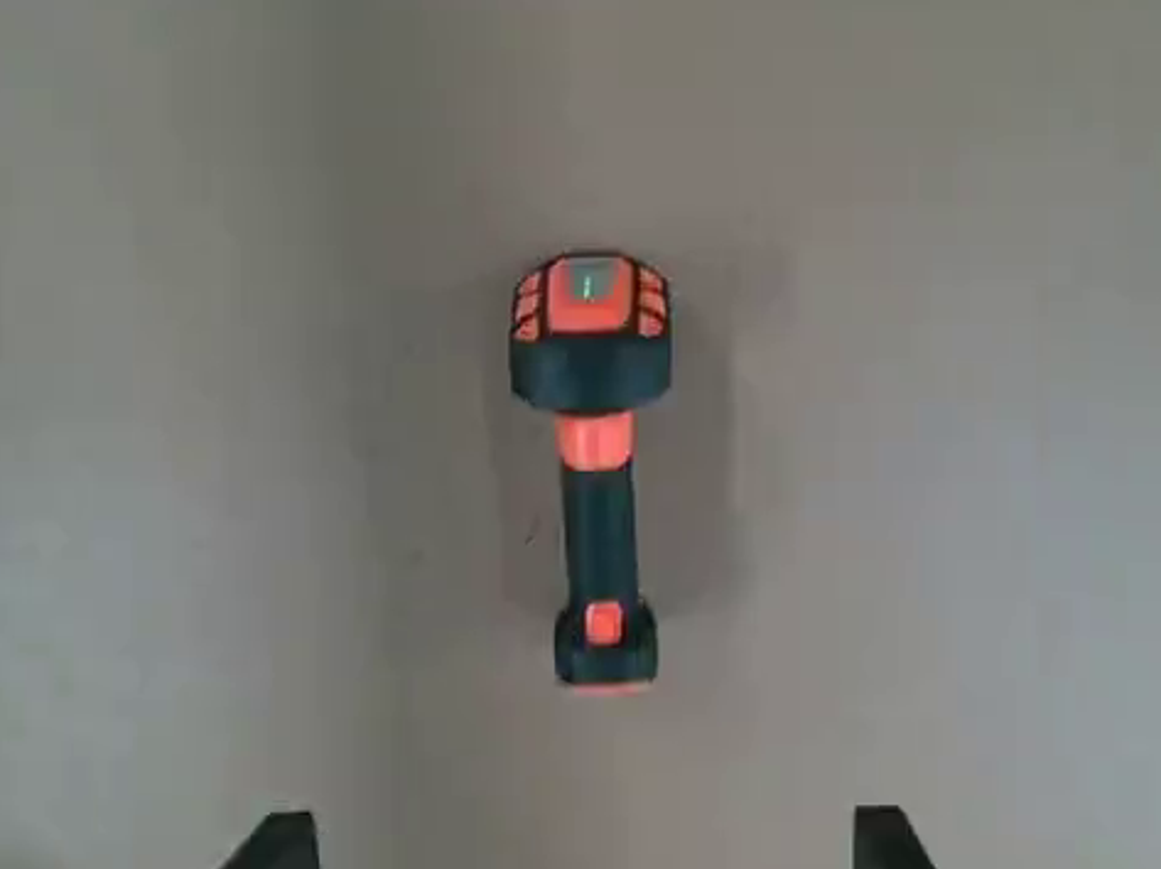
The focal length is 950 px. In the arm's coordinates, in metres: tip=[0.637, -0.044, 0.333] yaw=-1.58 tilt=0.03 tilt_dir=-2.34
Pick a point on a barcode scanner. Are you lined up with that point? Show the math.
Barcode scanner: at (590, 475)
Where the gripper would land: (615, 529)
Offset right in the image: about -0.009 m
Offset up in the image: about 0.025 m
Image right, in the arm's axes = (cos(yaw), sin(yaw)) = (cos(-1.58), sin(-1.58)) = (-0.009, -1.000)
Image up, in the arm's axes = (-sin(yaw), cos(yaw)) = (1.000, -0.009)
Move = offset right * image right + offset up * image up = -0.009 * (-0.009, -1.000) + 0.025 * (1.000, -0.009) = (0.025, 0.009) m
New position = tip + move = (0.637, -0.044) + (0.025, 0.009) = (0.662, -0.035) m
Length of the move = sqrt(0.025^2 + 0.009^2) = 0.027 m
Lined up (within 0.02 m)? 0.027 >= 0.02, so no
